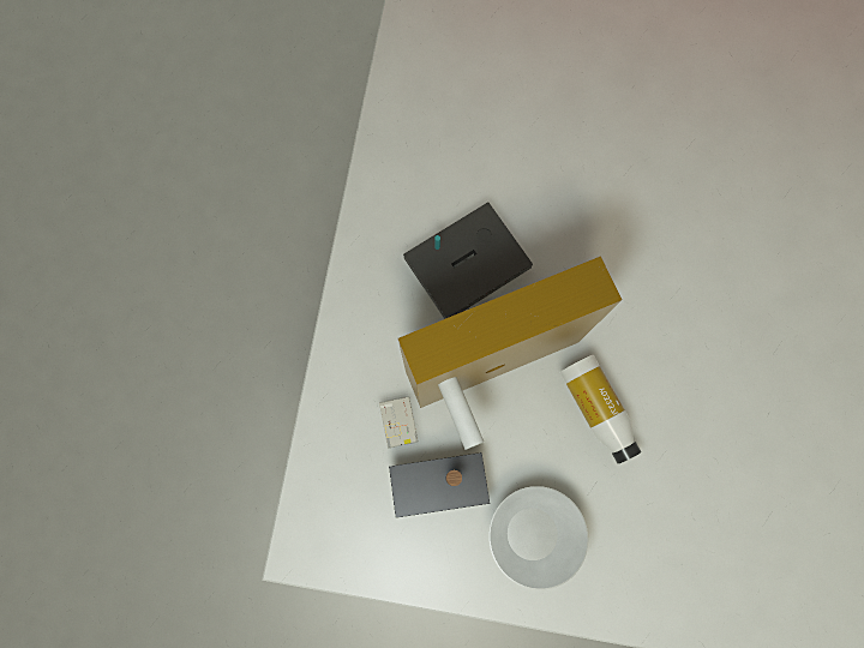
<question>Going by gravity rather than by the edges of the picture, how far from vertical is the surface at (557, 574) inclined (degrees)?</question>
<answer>~25°</answer>
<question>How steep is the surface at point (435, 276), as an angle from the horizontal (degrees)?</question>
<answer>~0°</answer>
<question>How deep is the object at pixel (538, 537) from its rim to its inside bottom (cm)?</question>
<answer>~4.8 centimetres</answer>
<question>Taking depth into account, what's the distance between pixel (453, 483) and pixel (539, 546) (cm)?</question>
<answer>~15.3 centimetres</answer>
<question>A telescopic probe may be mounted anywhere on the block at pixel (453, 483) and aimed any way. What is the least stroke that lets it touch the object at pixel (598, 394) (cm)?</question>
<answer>~12.6 centimetres</answer>
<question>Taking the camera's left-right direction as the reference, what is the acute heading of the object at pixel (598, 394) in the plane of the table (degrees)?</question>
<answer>~63°</answer>
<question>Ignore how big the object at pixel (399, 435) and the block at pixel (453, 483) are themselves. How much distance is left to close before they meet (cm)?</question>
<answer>~2.2 centimetres</answer>
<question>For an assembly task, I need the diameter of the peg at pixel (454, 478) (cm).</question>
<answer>~1.6 centimetres</answer>
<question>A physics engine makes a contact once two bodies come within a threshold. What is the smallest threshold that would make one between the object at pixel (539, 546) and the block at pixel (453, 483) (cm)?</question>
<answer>~0.9 centimetres</answer>
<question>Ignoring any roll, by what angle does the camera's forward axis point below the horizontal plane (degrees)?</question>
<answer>~77°</answer>
